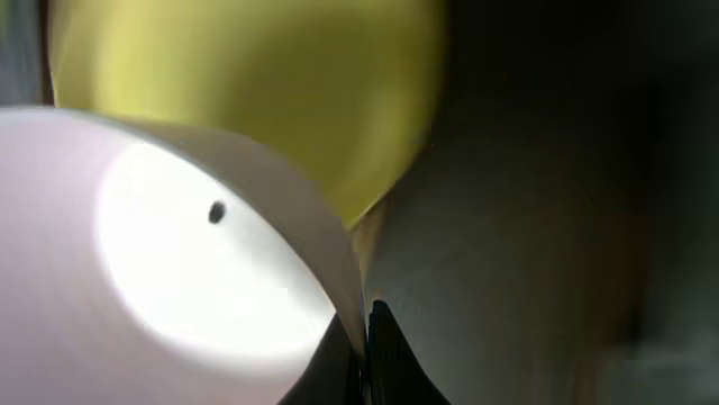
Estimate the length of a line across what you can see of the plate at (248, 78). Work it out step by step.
Real span ≈ 19.3 cm
Edge pixels: (106, 113), (430, 113)
Span in the image = 430 − 106 = 324 px
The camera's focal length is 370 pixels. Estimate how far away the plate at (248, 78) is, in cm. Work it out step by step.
Distance from the camera = focal length × real span / span in the image = 370 × 19.3 / 324 = 22.0 cm
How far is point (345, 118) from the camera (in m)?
0.21
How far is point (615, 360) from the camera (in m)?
0.20
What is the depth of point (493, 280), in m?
0.21
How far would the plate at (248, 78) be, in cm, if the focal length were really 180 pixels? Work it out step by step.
Distance from the camera = focal length × real span / span in the image = 180 × 19.3 / 324 = 10.7 cm
